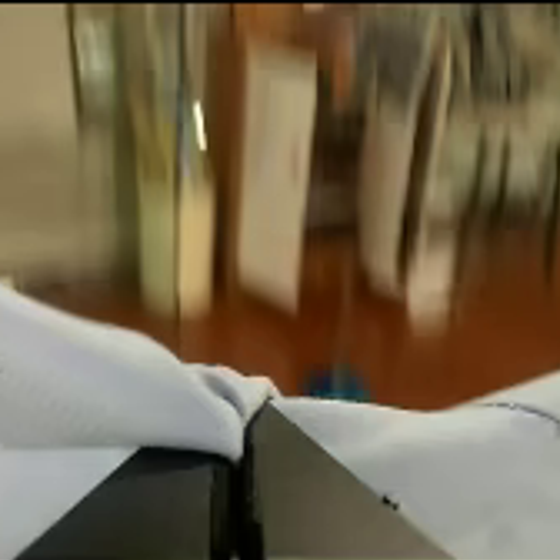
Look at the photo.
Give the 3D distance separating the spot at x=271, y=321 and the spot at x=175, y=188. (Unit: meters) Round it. 0.6
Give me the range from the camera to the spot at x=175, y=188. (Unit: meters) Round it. 2.6
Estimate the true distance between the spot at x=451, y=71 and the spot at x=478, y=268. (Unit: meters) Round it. 0.9
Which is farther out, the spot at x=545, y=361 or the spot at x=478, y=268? spot at x=478, y=268
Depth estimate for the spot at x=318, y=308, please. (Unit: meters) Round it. 3.0
